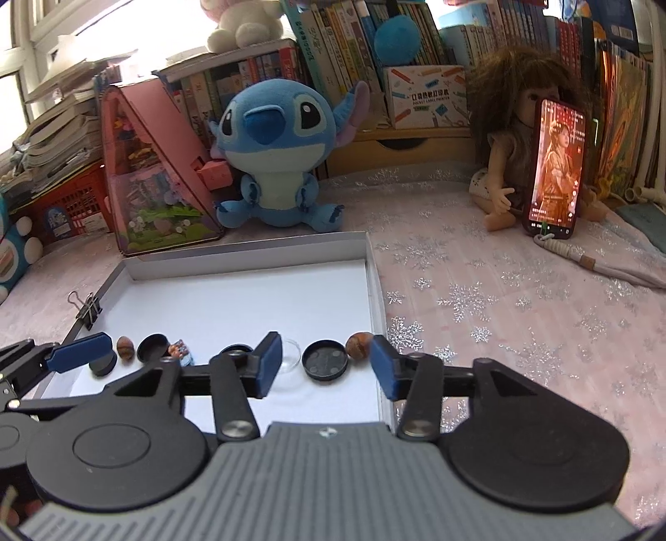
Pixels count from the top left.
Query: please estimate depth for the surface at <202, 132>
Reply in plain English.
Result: From the viewpoint of this photo, the surface at <202, 132> is 42 cm away.
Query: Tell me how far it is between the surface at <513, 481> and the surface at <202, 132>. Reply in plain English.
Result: As the crow flies, the surface at <513, 481> to the surface at <202, 132> is 51 cm.
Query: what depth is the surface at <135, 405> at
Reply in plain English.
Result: The distance between the lens and the surface at <135, 405> is 6 cm.
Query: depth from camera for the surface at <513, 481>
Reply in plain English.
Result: The surface at <513, 481> appears at a camera distance of 4 cm.
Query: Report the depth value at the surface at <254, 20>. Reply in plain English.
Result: From the look of it, the surface at <254, 20> is 37 cm from the camera.
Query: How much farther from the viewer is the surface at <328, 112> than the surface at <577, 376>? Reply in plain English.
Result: Subtracting the depth of the surface at <577, 376> from that of the surface at <328, 112> gives 17 cm.
